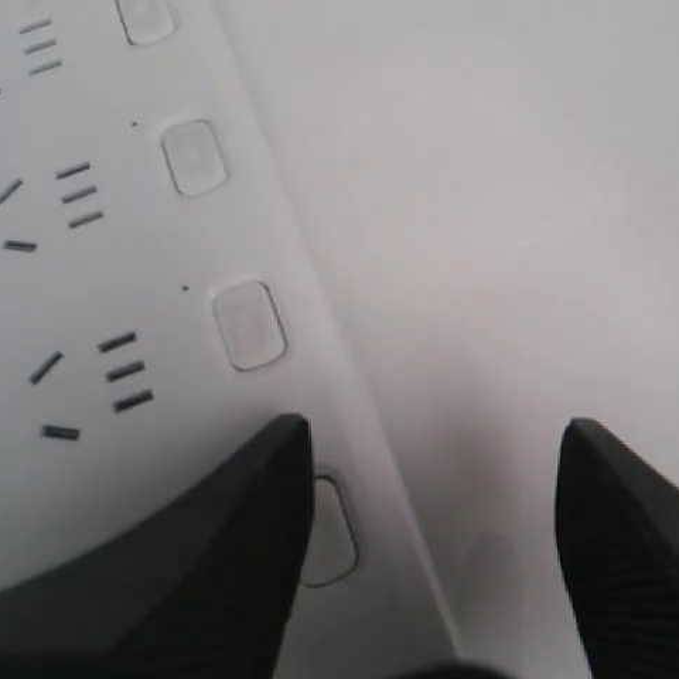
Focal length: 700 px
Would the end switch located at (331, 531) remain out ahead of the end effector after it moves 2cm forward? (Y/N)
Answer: N
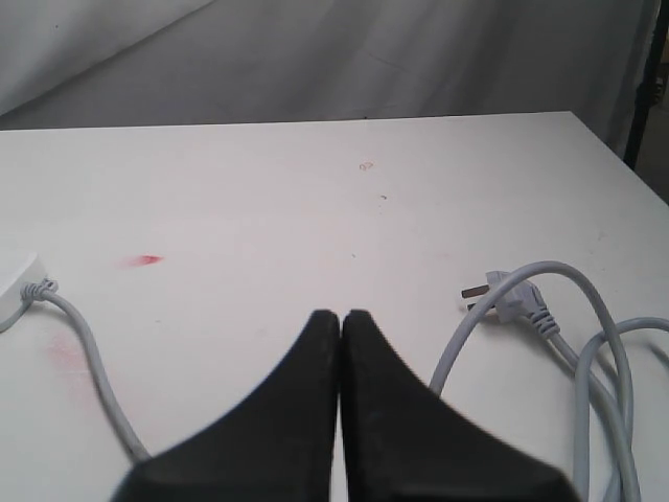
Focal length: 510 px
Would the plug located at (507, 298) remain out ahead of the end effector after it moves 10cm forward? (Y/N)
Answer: Y
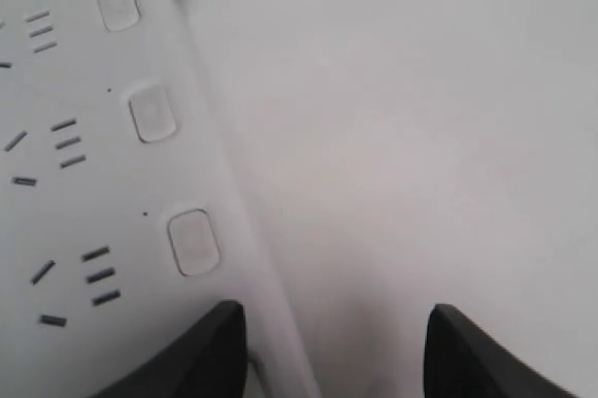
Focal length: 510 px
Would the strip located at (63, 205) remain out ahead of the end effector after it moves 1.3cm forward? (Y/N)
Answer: Y
